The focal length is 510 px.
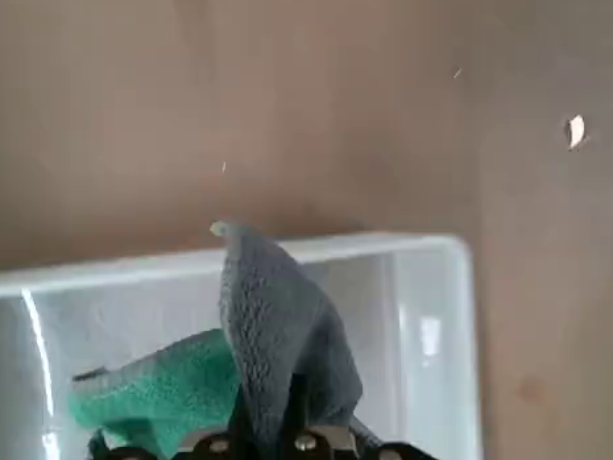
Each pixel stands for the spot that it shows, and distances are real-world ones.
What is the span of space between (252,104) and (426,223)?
0.145 m

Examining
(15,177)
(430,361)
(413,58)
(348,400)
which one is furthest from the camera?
(430,361)

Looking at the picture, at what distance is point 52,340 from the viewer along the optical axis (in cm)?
32.8

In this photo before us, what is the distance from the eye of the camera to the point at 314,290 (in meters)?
0.151

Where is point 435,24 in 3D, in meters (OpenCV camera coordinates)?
(0.087, -0.138, 0.338)

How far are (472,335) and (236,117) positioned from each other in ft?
0.749

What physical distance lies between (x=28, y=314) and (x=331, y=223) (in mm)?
204

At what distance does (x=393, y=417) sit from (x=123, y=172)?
0.257m

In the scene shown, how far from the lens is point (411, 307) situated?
36.6cm

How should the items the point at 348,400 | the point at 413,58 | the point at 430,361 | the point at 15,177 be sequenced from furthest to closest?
the point at 430,361, the point at 413,58, the point at 15,177, the point at 348,400

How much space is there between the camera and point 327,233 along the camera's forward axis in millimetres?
351

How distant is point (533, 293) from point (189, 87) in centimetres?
28.7

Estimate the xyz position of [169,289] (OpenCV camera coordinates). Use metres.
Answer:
(-0.090, 0.039, 0.335)

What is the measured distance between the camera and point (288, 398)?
13.2 centimetres

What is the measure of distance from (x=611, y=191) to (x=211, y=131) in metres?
0.295

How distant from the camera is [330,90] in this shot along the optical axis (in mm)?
335

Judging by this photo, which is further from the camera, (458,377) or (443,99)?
(458,377)

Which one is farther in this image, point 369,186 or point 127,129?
point 369,186

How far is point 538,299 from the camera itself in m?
0.383

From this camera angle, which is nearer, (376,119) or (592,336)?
(376,119)

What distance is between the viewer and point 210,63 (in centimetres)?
32.2

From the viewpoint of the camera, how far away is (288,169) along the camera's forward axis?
339 mm

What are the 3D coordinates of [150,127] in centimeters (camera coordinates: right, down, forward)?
(-9.9, -6.6, 32.2)
